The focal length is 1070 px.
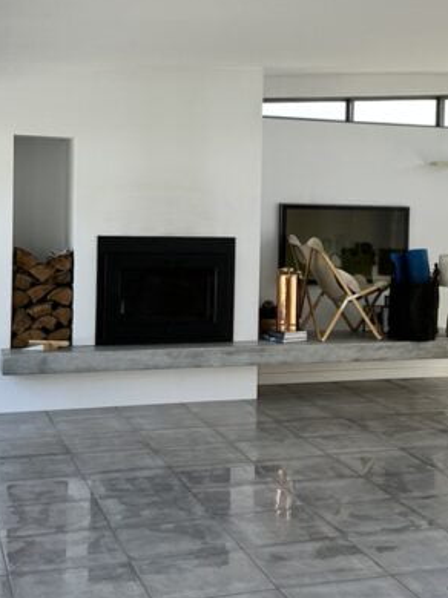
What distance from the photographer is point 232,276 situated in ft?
27.0

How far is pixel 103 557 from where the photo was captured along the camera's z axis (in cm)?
476

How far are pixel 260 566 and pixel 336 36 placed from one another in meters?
3.38

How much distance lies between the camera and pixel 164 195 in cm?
805

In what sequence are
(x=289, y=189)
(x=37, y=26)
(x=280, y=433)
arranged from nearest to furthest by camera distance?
(x=37, y=26) < (x=280, y=433) < (x=289, y=189)

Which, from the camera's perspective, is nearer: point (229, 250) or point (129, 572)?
point (129, 572)

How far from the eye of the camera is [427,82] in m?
9.68

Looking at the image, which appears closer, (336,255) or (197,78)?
(197,78)

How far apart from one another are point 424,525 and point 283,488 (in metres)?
0.94

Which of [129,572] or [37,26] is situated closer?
[129,572]

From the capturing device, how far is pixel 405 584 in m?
4.40

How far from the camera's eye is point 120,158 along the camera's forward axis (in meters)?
7.94

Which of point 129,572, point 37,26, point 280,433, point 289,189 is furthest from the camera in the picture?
point 289,189

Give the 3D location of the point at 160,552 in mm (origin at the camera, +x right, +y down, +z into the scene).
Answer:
(-270, 1103, 4813)

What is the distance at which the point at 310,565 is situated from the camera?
4648 mm

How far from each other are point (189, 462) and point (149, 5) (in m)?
2.70

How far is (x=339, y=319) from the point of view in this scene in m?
9.30

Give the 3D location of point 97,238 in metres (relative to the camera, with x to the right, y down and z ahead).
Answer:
(-0.91, -0.45, 7.91)

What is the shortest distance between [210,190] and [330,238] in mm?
1723

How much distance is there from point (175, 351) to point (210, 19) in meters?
2.87

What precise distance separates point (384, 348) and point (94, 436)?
102 inches

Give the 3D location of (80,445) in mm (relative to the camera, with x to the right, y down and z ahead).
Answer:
(-877, 899, 6834)

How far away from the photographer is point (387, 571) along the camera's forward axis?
4564 millimetres
